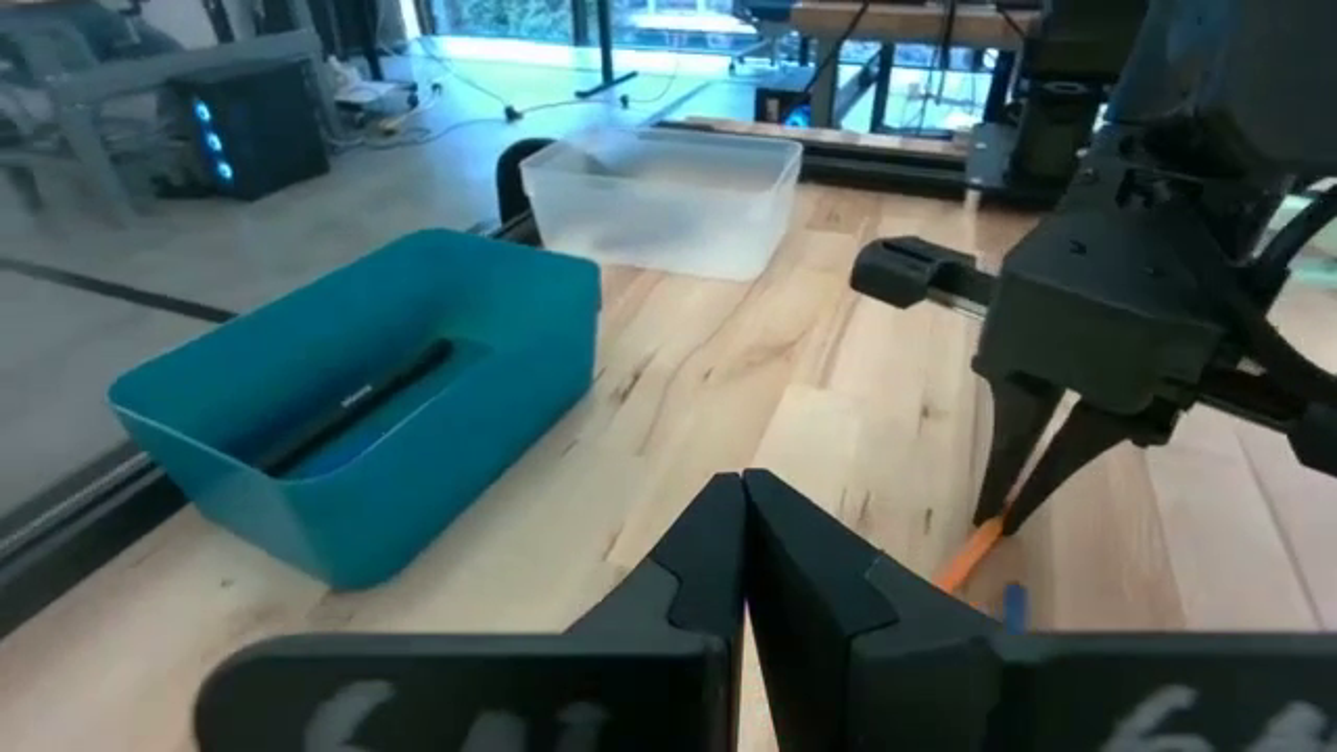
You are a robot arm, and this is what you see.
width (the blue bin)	19 cm
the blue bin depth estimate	24 cm
